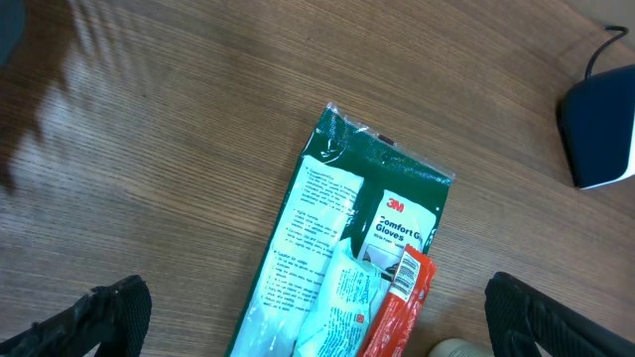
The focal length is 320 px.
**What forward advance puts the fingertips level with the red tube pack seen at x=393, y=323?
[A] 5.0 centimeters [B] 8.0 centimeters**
[B] 8.0 centimeters

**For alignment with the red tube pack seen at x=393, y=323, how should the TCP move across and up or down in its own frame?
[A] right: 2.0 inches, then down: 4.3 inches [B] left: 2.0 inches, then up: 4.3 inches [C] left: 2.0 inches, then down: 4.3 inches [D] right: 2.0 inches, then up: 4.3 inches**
[A] right: 2.0 inches, then down: 4.3 inches

